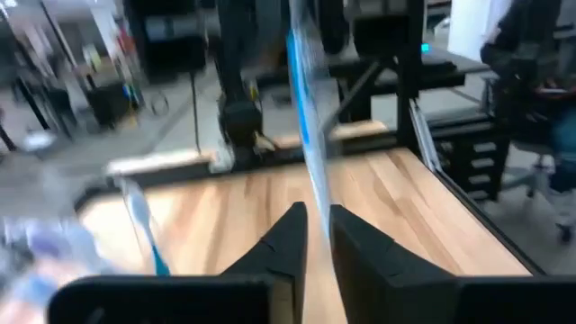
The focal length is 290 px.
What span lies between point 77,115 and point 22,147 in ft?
2.64

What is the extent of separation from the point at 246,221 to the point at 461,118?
0.56m

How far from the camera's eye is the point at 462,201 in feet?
1.52

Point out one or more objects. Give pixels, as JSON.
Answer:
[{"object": "wrapped toothbrush", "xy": [306, 135]}]

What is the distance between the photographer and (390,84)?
86.1 cm

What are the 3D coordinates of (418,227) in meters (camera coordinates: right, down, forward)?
(0.187, 0.092, 0.427)

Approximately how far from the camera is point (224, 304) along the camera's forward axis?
0.04 meters

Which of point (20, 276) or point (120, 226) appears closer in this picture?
point (20, 276)

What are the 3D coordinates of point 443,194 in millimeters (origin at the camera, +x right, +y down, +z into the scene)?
(255, 50, 485)

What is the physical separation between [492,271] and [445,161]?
36.4cm

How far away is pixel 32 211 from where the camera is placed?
2330mm

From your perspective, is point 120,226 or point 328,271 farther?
point 120,226

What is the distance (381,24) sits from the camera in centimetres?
20.0

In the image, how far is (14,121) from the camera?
3549 millimetres

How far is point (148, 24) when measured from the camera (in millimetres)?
180

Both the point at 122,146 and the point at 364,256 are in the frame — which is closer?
the point at 364,256

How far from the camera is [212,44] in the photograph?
188mm

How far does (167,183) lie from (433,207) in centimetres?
53.8
